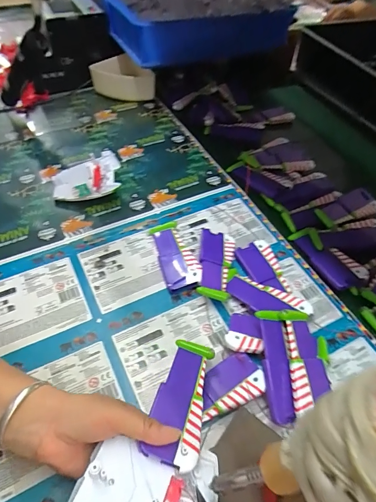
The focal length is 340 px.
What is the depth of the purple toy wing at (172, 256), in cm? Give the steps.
Endpoints: (167, 223), (188, 287)
Real span ≈ 9.8 cm
Span in pixels = √((188 − 167)² + (287 − 223)²) = 67 px
Depth = focal length × real span / span in pixels = 340 × 9.8 / 67 = 49.7 cm
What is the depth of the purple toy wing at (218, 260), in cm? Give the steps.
Endpoints: (220, 232), (214, 299)
Real span ≈ 9.4 cm
Span in pixels = √((220 − 214)² + (299 − 232)²) = 67 px
Depth = focal length × real span / span in pixels = 340 × 9.4 / 67 = 47.7 cm
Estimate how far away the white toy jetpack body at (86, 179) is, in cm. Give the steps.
Endpoints: (53, 197), (120, 165)
Real span ≈ 12.7 cm
Span in pixels = √((120 − 53)² + (197 − 165)²) = 74 px
Depth = focal length × real span / span in pixels = 340 × 12.7 / 74 = 58.4 cm
